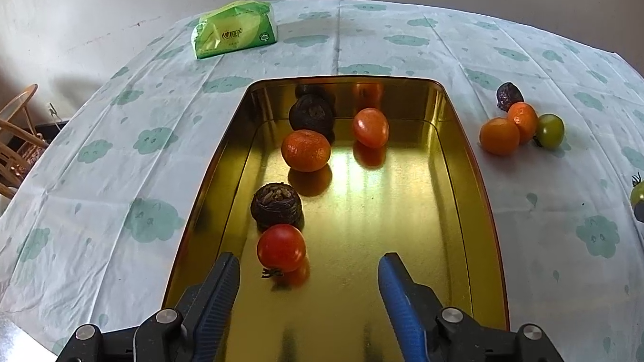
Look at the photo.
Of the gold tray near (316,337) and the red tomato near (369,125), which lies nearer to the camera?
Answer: the gold tray
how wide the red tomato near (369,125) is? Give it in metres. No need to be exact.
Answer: 0.03 metres
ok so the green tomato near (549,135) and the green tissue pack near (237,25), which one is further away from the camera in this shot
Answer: the green tissue pack
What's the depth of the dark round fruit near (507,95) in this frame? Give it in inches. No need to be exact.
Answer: 10 inches
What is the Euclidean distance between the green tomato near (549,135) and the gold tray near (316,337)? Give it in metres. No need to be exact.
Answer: 0.28 metres
